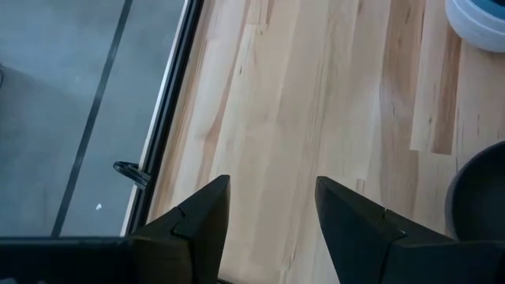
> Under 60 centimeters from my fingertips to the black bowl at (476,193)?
Yes
